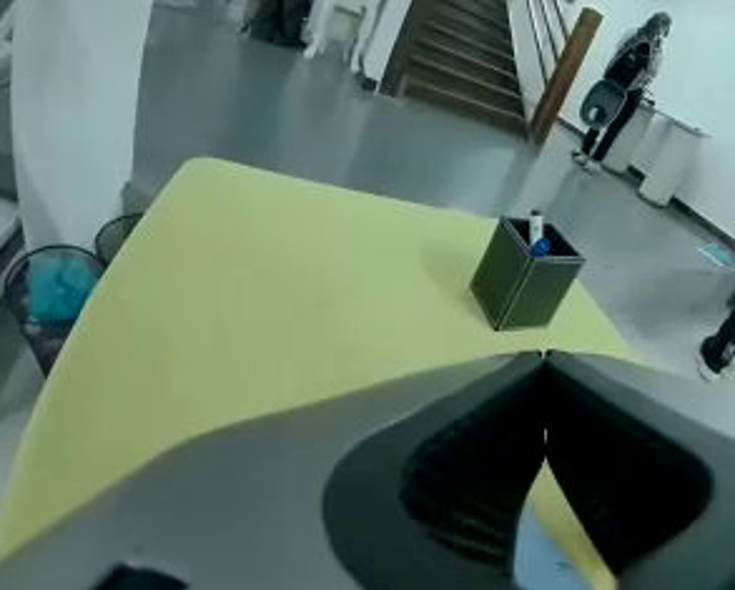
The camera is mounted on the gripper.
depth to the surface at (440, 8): 2.86 meters.
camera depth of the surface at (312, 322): 0.42 meters.
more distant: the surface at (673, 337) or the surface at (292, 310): The surface at (673, 337).
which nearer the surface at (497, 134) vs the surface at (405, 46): The surface at (405, 46).
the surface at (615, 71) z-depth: 2.10 meters.
